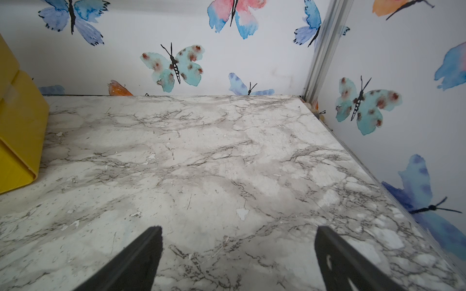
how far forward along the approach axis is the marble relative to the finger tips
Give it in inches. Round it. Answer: 6
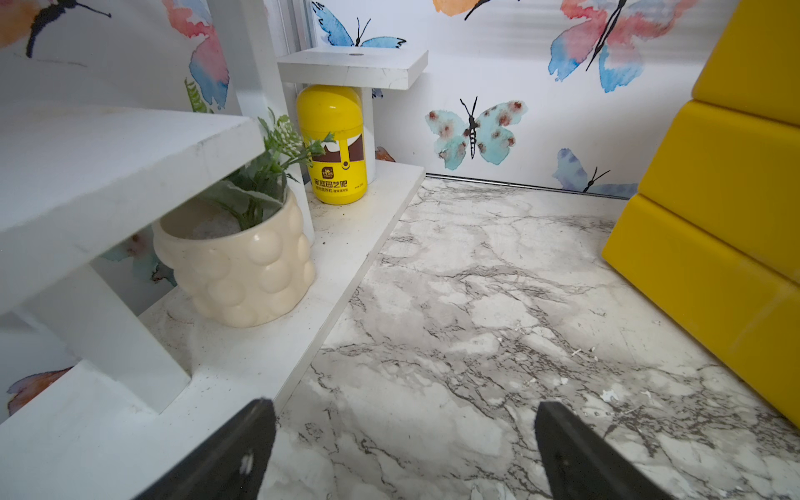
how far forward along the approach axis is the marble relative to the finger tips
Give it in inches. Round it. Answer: 5
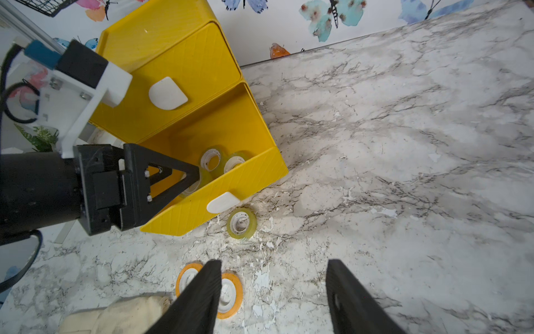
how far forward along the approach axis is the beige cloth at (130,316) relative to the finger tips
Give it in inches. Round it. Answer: 4
